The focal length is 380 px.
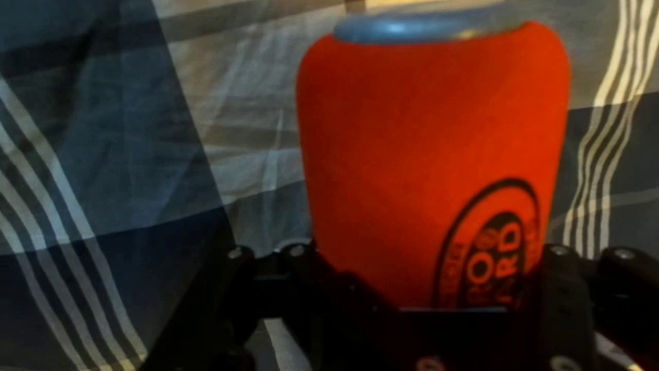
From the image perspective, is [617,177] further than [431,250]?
Yes

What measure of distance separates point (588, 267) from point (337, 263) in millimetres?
78

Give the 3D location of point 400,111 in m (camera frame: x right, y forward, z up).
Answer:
(0.019, 0.107, 0.021)

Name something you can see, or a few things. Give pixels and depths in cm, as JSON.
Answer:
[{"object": "bat", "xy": [427, 139], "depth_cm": 10.7}]

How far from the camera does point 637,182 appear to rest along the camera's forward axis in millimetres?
265

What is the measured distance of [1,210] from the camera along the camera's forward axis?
0.568 feet

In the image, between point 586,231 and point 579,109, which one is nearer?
point 579,109

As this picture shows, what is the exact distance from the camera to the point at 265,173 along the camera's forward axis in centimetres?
19.4

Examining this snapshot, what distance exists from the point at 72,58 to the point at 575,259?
19.8 centimetres

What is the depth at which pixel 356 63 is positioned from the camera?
109mm

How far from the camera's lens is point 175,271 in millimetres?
206

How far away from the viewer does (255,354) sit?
0.818 feet

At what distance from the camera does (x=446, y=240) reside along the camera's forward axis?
4.57 inches

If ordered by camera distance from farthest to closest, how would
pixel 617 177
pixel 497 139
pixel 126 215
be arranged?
1. pixel 617 177
2. pixel 126 215
3. pixel 497 139

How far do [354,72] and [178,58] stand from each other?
0.09m

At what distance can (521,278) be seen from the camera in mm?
123

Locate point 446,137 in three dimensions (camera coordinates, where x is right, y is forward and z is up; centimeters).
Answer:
(3.2, 10.6, 1.4)

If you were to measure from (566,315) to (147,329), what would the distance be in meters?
0.21
